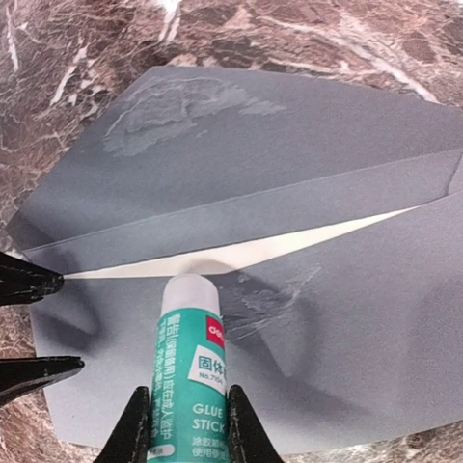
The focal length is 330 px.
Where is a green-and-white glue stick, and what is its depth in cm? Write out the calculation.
Location: (191, 357)
Opposite edges: (153, 368), (226, 368)
Size in the image = 226 − 153 = 73 px
True size ≈ 2.2 cm
Depth = focal length × true size ÷ size in the image = 330 × 2.2 ÷ 73 = 9.9 cm
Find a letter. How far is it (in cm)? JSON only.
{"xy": [292, 245], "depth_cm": 12.1}
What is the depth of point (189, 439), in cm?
7.0
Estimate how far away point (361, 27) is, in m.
0.115
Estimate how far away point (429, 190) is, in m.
0.104
